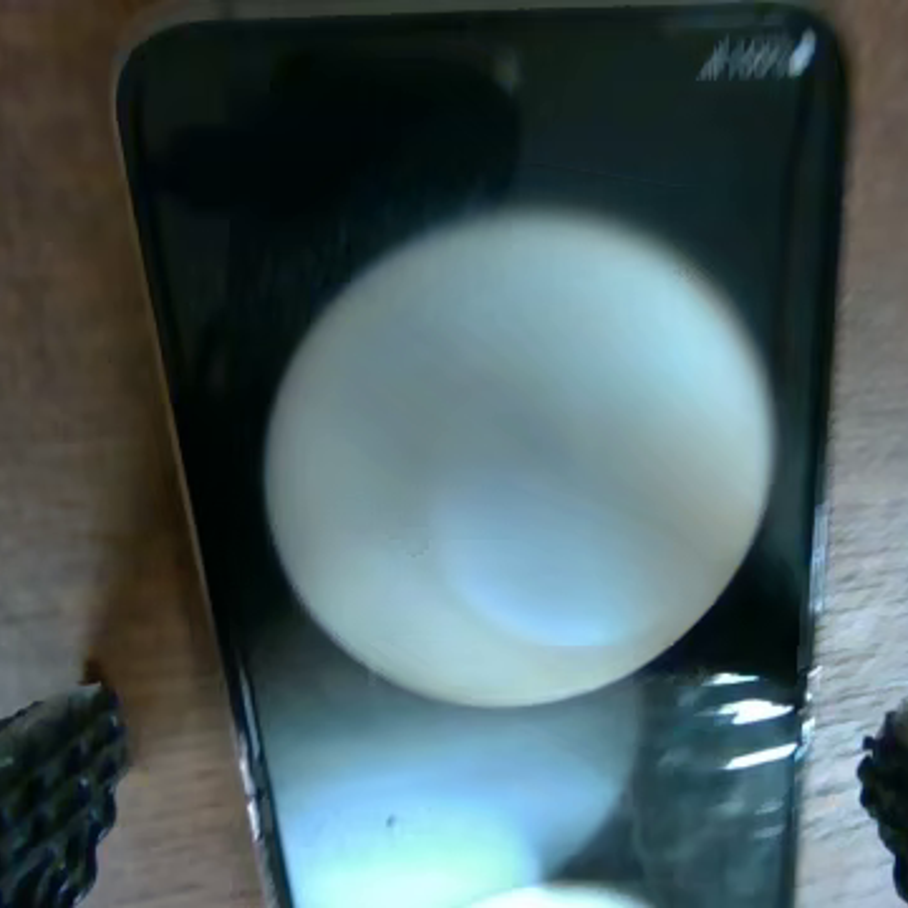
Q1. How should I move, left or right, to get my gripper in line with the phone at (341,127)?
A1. left

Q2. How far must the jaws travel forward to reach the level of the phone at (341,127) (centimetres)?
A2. 1.8 cm

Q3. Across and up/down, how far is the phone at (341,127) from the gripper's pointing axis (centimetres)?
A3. 1.7 cm to the left / 6.6 cm up

